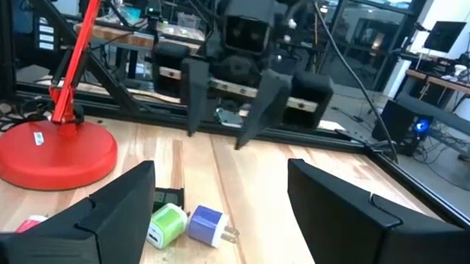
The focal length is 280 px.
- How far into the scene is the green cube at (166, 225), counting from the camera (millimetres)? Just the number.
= 273
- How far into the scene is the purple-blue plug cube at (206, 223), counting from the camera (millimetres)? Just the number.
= 286
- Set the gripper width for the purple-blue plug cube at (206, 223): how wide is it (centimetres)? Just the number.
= 3.4
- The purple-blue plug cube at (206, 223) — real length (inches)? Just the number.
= 2.1
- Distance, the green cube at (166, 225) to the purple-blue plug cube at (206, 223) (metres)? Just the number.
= 0.042
